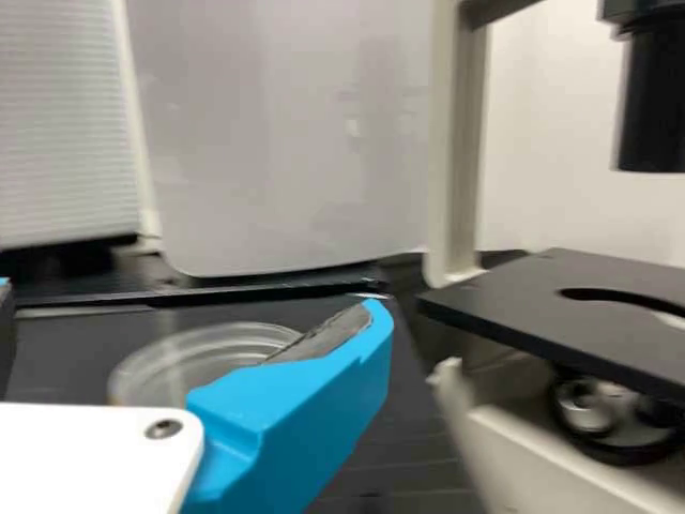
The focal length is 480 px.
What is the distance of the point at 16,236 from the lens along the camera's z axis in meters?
0.460

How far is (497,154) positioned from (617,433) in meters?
0.992

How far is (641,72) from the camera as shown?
25.5 cm

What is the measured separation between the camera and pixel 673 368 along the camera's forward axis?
212 mm

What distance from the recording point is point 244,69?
1.352ft

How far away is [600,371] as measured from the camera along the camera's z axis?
22.6cm

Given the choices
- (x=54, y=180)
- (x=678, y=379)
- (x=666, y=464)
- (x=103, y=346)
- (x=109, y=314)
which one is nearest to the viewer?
(x=678, y=379)

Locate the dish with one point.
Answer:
[161,368]

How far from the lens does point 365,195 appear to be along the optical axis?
0.485 m

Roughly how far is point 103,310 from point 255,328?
0.173 meters

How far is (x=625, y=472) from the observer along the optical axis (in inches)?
10.67

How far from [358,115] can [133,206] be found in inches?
9.87

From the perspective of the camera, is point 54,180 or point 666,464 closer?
point 666,464

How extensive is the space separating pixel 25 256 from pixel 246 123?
272 millimetres

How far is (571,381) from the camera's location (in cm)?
29.5

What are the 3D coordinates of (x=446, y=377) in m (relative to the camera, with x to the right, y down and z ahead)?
(0.076, 0.089, 0.353)

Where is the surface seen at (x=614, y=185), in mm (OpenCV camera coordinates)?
(443, -114, 790)

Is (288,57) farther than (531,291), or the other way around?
(288,57)
